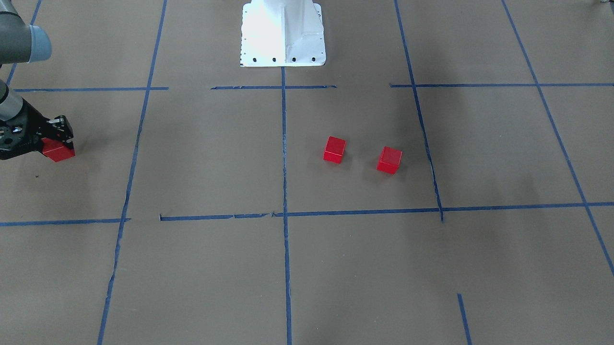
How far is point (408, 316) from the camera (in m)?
0.750
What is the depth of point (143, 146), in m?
0.891
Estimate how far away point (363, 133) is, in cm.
94.4
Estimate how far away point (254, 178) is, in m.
0.873
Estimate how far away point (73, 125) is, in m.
0.916
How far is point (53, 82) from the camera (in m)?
0.968
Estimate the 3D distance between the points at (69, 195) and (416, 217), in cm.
87.6
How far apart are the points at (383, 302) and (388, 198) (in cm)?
25.7
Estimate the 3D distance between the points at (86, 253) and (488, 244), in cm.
96.9
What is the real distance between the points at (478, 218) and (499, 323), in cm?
24.8
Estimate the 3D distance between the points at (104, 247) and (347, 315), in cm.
59.0
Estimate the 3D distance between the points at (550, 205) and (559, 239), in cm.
9.2
